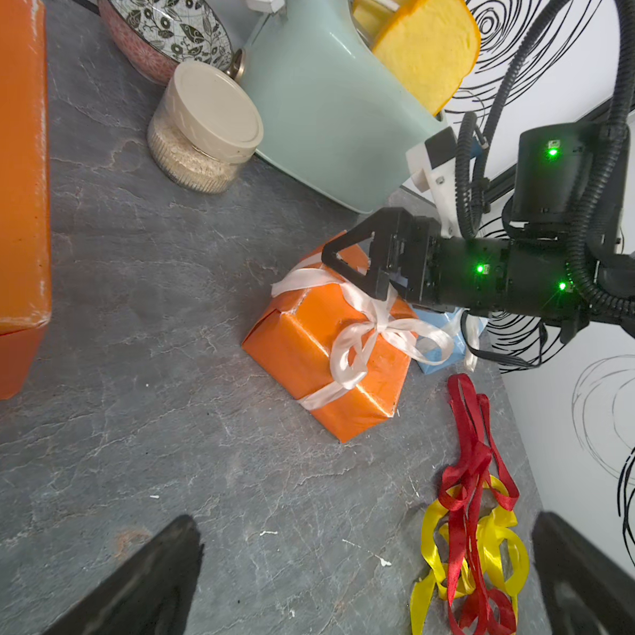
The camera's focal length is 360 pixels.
Shove the white satin ribbon located at column 305, row 277 away from the red ribbon located at column 469, row 473: does it go right or left in this picture?
=> left
Suppose the white satin ribbon located at column 305, row 277 leans over sideways onto the red ribbon located at column 469, row 473. Which side of the white satin ribbon located at column 305, row 277 should be propped, right or left, camera's view?
=> right
If a pan meant to centre the jar went the right way but far too far, which edge of the view would the jar drift toward, right or left?
=> right
A robot must accept the correct claim about distance to the camera. Which does it accept: the white satin ribbon located at column 305, row 277 is nearer or the red ribbon located at column 469, row 473 is nearer?
=> the white satin ribbon is nearer
If the frame stays fixed, which way must the picture move to put the jar in the centre, right or left?
=> right
